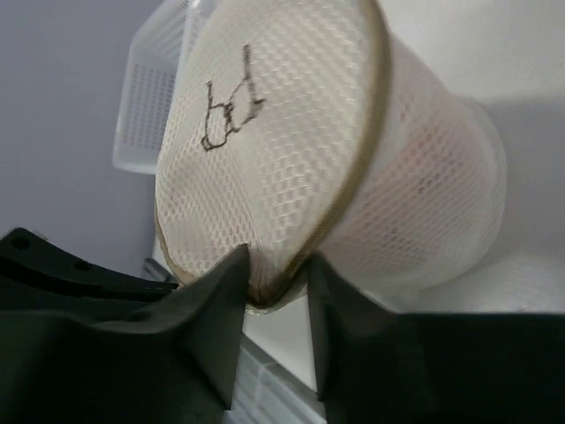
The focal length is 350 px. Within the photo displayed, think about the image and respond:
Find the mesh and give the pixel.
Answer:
[424,212]

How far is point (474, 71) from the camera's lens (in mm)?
244

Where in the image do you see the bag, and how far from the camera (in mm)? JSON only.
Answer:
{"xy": [282, 124], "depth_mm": 131}

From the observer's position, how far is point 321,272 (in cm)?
10.8

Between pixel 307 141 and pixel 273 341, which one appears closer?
pixel 307 141

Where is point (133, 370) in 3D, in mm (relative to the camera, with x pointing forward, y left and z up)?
(46, 21, -21)

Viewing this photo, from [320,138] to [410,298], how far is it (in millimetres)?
190

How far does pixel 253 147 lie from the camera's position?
141 millimetres

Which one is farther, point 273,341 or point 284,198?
point 273,341

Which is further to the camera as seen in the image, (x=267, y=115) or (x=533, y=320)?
(x=267, y=115)

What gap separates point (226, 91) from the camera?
16.0 cm

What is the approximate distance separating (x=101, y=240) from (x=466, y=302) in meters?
0.724

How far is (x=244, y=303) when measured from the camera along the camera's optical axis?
0.425ft

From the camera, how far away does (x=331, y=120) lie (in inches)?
4.59

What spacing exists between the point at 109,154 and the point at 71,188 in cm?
10.0

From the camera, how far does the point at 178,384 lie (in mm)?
62

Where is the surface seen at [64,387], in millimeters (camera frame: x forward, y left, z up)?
(32, 21, -17)

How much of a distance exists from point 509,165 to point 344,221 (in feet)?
0.521

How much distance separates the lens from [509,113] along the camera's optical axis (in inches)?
8.75
